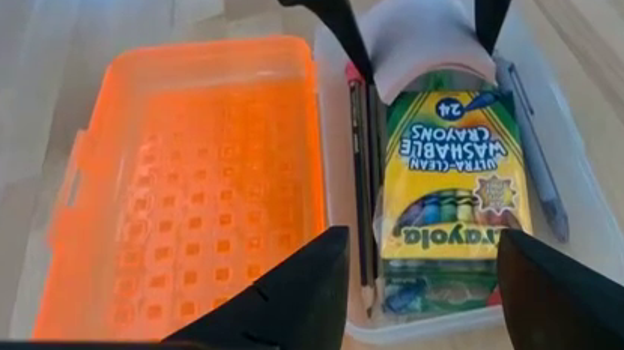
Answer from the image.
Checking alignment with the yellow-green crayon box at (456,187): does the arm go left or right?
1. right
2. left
1
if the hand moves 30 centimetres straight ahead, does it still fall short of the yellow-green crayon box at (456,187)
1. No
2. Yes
1
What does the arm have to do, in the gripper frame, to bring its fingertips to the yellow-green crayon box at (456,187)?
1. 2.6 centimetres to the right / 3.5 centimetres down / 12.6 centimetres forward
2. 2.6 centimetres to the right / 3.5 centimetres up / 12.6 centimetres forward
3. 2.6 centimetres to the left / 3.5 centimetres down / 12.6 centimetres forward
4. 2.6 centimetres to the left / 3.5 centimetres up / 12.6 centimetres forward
1
